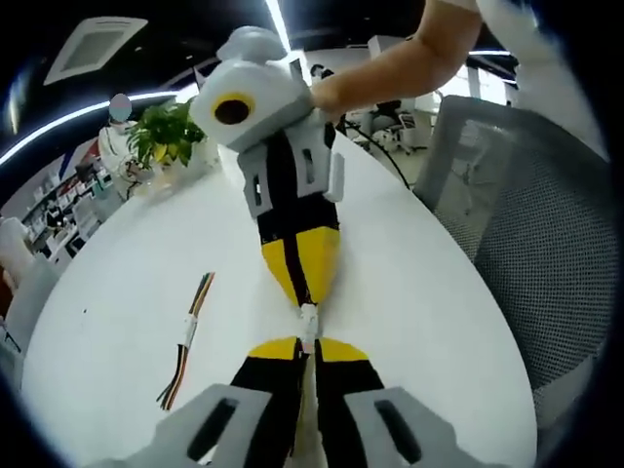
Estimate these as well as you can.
distance camera to the counter located at (430,292) - 15 centimetres
the connector located at (308,321) camera depth - 13 centimetres
nearer item, point (314,278) vs point (404,168) - point (314,278)
farther object (point (368,328) | point (400,79)) - point (400,79)
